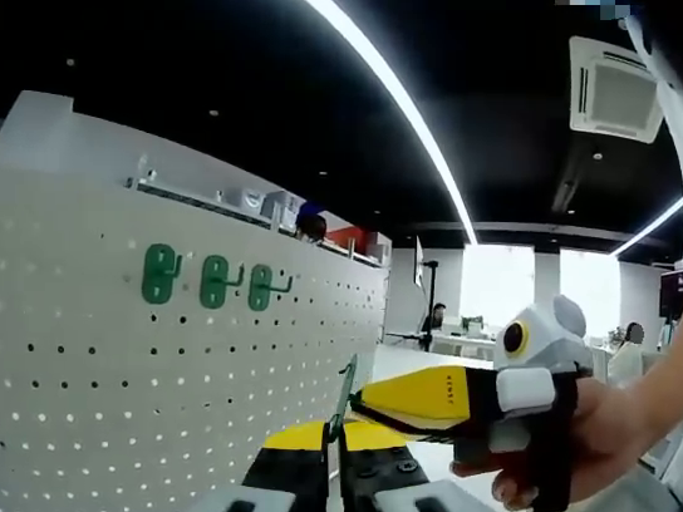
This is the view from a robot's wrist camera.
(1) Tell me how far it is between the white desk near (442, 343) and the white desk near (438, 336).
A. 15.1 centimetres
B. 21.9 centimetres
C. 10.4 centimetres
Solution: C
